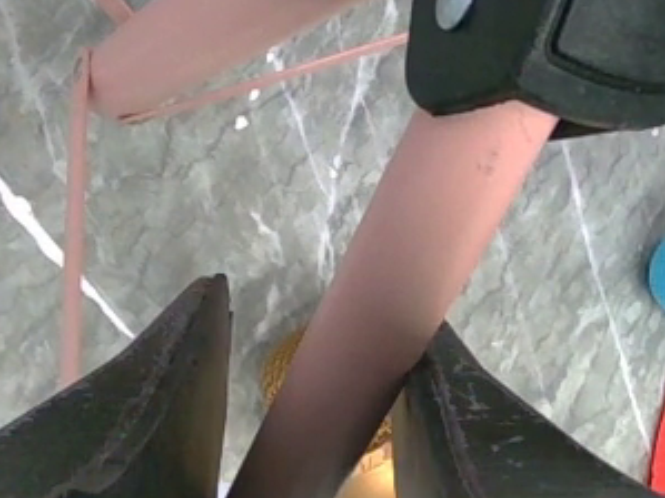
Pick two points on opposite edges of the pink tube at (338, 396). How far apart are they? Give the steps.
Physical span ≈ 1.2 cm
Edge pixels: (289, 369), (381, 420)
Span in pixels = √((381 - 289)² + (420 - 369)²) = 105 px
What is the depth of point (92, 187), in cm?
28.1
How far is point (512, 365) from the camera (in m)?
0.348
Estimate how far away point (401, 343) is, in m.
0.104
